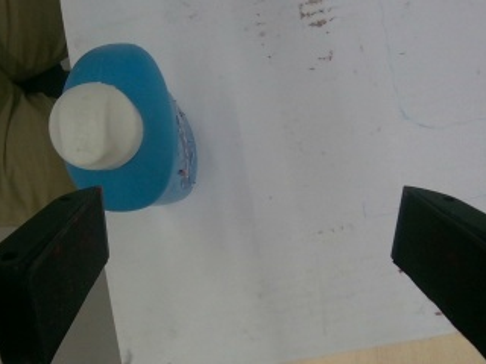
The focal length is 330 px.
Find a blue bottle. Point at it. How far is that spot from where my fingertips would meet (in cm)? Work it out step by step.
Where the fingertips would meet: pixel (244, 206), depth: about 11.2 cm
Blue bottle: pixel (126, 128), depth: about 12.0 cm
Forward = object depth - fingertip depth = 12.0 - 11.2 = 0.8 cm
Right of the fingertips: about -4.2 cm
Down from the fingertips: about -2.8 cm
Straight-line distance = sqrt(forward^2 + right^2 + down^2) = sqrt(0.8^2 + (-4.2)^2 + (-2.8)^2) = 5.1 cm
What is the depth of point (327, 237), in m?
0.309
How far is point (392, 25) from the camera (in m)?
0.311
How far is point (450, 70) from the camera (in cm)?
31.0
